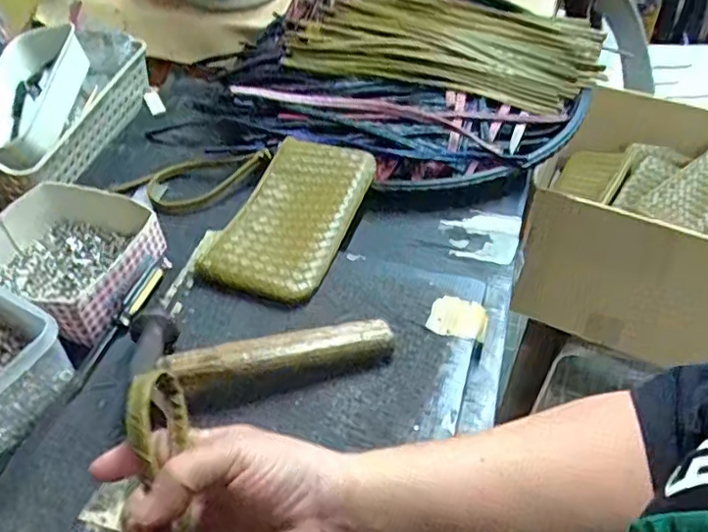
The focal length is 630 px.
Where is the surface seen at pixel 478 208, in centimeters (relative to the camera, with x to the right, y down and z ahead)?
(13.0, -6.0, 65.7)

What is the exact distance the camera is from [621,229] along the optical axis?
788 mm

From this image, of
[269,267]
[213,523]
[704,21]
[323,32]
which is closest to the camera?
[213,523]

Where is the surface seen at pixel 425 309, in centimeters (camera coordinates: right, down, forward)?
(6.1, 3.8, 54.0)

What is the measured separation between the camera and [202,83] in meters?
0.815

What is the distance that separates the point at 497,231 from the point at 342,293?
188mm

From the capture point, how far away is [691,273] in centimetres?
80.0

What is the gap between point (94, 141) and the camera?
29.29 inches

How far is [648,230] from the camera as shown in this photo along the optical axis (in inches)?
30.58

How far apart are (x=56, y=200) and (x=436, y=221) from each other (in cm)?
38.3

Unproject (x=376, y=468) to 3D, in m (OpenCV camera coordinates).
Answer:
(0.011, 0.097, 0.302)

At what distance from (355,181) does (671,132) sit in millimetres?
595

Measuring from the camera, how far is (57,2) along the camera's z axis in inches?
40.28

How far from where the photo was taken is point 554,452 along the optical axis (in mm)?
303

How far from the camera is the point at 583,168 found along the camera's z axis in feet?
3.345

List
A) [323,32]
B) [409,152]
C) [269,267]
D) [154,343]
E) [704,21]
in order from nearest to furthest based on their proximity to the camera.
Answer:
[154,343] → [269,267] → [409,152] → [323,32] → [704,21]

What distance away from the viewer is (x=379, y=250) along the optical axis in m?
0.604

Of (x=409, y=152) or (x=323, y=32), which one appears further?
(x=323, y=32)

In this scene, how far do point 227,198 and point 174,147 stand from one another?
150 millimetres

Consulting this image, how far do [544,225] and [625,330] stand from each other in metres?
0.225

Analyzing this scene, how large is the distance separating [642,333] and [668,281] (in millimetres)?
113

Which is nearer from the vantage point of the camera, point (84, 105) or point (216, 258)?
point (216, 258)
